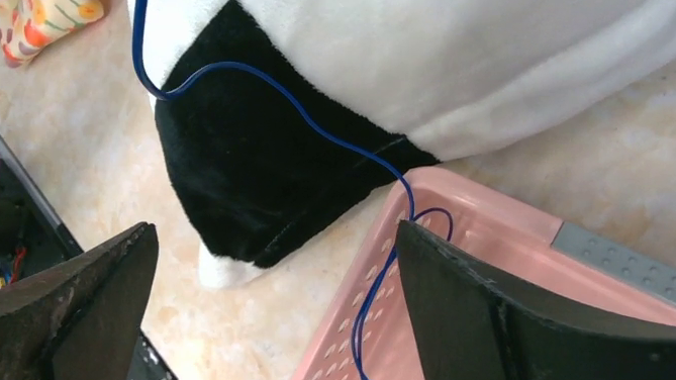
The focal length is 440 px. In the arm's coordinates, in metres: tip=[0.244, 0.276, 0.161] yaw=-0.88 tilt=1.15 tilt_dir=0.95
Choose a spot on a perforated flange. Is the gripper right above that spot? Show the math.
Perforated flange: at (589, 249)
Going straight down, the gripper lands at: (394, 248)
Offset right in the image ≈ 0.096 m
Offset up in the image ≈ -0.005 m
Image right, in the arm's axes = (cos(yaw), sin(yaw)) = (cos(-0.88), sin(-0.88)) = (0.637, -0.771)
Image up, in the arm's axes = (-sin(yaw), cos(yaw)) = (0.771, 0.637)
Move = offset right · image right + offset up · image up = 0.096 · (0.637, -0.771) + (-0.005) · (0.771, 0.637) = (0.057, -0.077) m
Goal = tip + move = (0.244, 0.276) + (0.057, -0.077) = (0.301, 0.199) m
Length of the move = √(0.057² + (-0.077)²) = 0.096 m
Lined up (within 0.02 m)? 0.096 ≥ 0.02, so no
